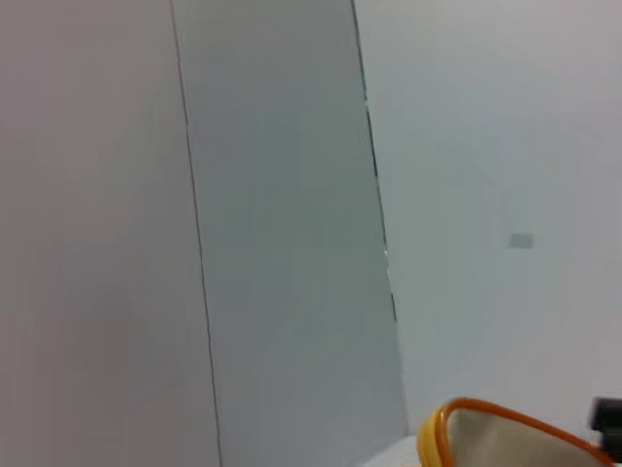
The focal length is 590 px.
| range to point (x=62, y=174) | 20.5 inches |
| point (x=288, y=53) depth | 32.2 inches |
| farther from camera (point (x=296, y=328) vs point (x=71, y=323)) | Point (x=296, y=328) |
